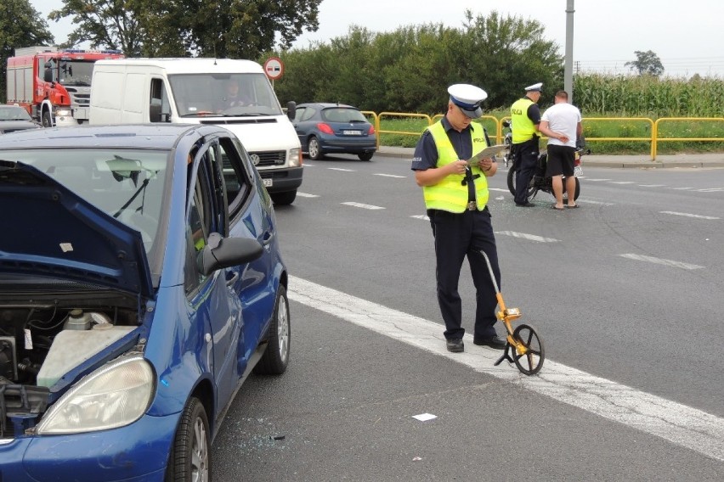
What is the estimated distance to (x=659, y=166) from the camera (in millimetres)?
23859

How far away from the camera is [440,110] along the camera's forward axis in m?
42.7

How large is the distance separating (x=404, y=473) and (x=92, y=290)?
1671 millimetres

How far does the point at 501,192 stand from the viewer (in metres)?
17.8

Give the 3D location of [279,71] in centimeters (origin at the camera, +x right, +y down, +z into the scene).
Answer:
(-250, -512, 3045)

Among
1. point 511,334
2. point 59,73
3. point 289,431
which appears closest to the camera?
point 289,431

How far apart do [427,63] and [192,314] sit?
130 ft

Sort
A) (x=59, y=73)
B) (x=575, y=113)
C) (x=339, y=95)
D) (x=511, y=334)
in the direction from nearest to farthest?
1. (x=511, y=334)
2. (x=575, y=113)
3. (x=59, y=73)
4. (x=339, y=95)

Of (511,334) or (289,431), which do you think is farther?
(511,334)

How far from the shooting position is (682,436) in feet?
16.9

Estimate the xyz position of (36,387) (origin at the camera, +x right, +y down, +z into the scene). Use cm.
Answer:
(-123, 56, 382)

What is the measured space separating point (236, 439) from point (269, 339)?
989mm

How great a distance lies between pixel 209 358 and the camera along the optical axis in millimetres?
4242

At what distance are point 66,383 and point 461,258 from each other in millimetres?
3549

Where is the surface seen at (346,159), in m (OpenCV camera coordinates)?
(-0.42, -2.22, 27.27)

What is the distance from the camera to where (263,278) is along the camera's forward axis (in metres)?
5.71

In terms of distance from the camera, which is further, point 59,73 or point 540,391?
point 59,73

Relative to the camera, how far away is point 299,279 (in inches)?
377

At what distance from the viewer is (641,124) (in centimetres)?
2834

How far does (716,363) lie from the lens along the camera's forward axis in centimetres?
657

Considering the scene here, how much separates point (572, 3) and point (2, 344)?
75.3ft

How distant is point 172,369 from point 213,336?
22.4 inches

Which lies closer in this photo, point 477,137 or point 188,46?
point 477,137
